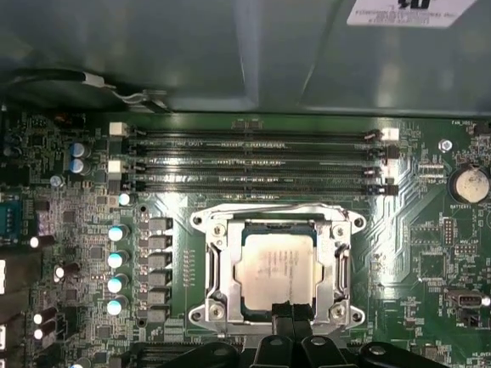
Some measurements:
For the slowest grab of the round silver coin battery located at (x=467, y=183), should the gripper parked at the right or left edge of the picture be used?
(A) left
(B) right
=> (A) left
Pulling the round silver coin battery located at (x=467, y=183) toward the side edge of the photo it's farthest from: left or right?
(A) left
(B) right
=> (A) left
